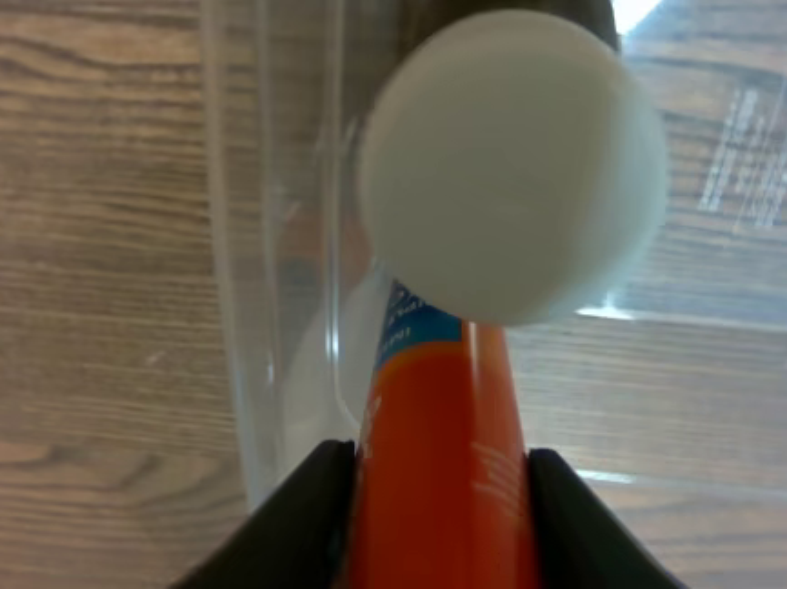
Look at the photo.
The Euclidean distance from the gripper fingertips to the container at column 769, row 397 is 0.158 m.
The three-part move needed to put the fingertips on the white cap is 0.008 m to the right, 0.056 m up and 0.020 m back.
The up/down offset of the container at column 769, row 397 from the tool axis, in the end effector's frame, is 0.058 m down.
